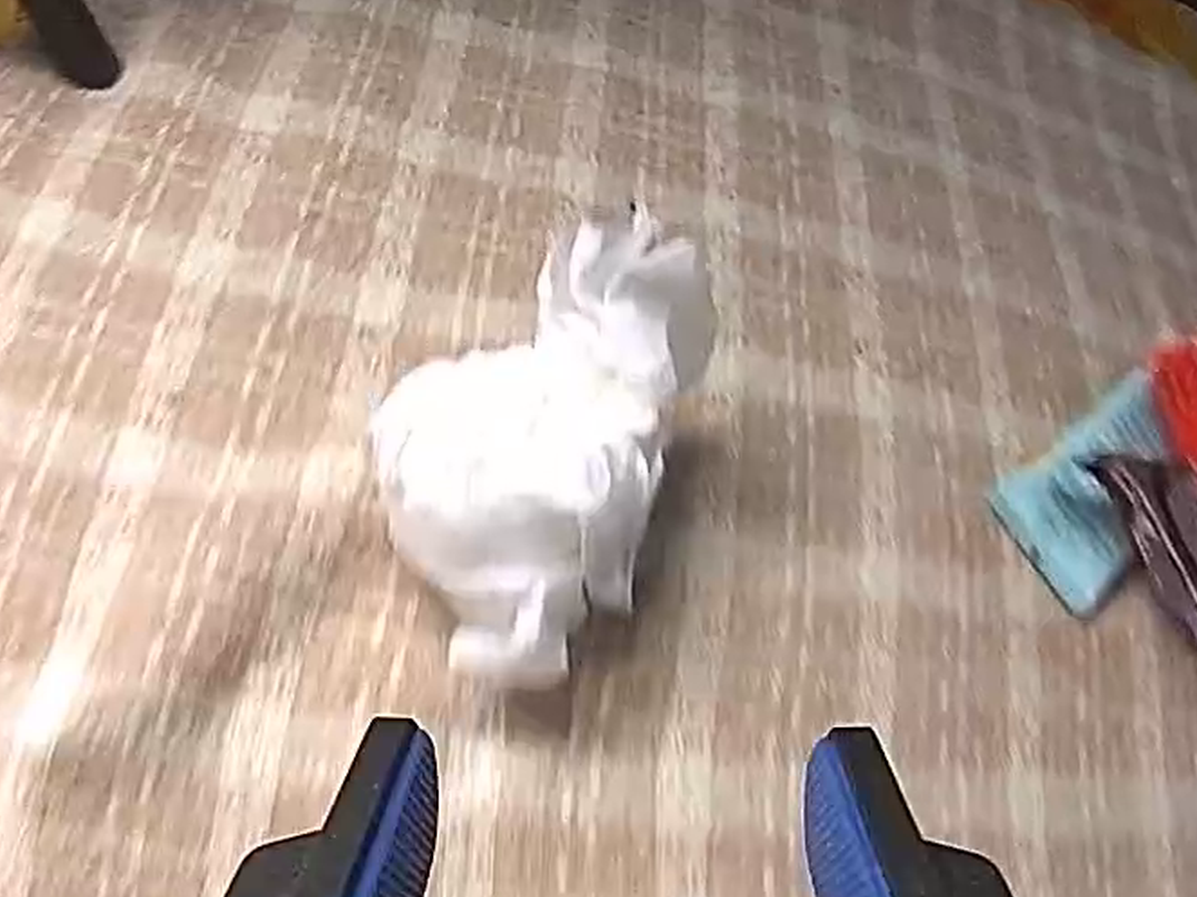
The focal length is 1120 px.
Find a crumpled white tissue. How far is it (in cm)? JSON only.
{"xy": [547, 470], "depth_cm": 17.9}
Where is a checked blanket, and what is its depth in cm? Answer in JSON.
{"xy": [251, 235], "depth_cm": 21.9}
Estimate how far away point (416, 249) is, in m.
0.230
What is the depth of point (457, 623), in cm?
19.2
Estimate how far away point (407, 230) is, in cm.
23.3
